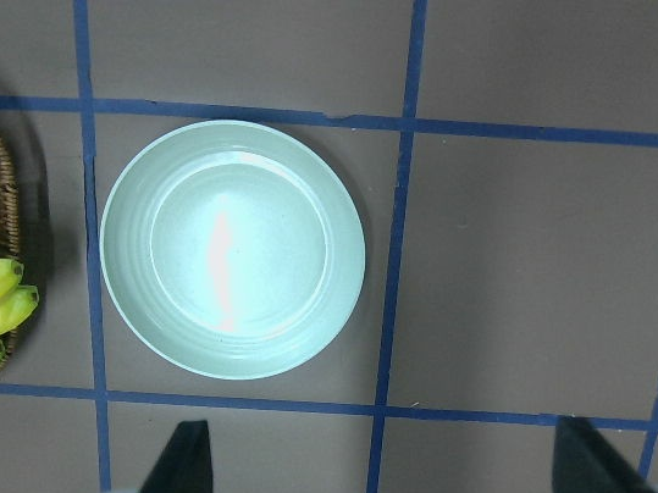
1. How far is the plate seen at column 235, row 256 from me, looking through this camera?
Maybe 0.444 metres.
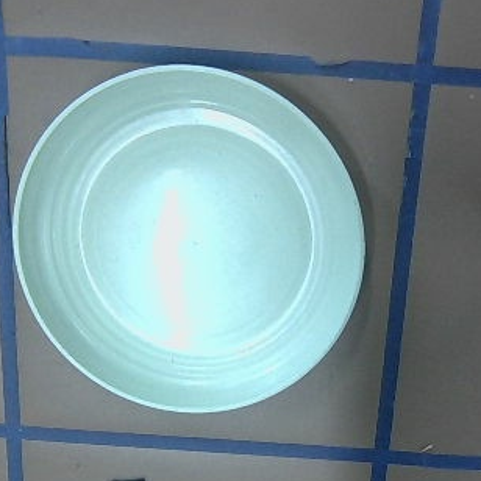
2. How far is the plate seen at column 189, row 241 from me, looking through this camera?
Maybe 0.427 metres.
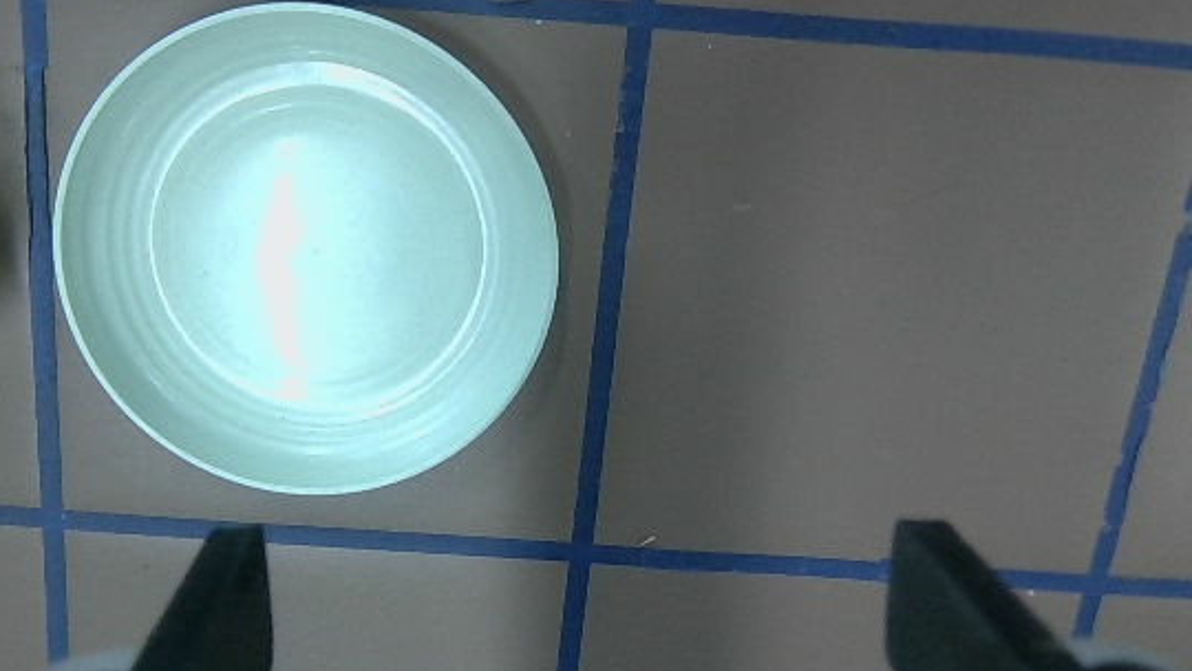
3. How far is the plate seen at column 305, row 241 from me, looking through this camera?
Maybe 0.421 metres.
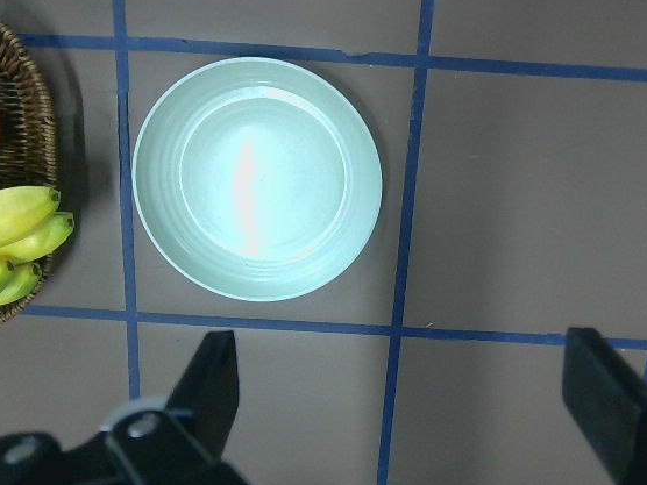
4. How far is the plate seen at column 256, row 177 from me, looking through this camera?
Maybe 0.448 metres.
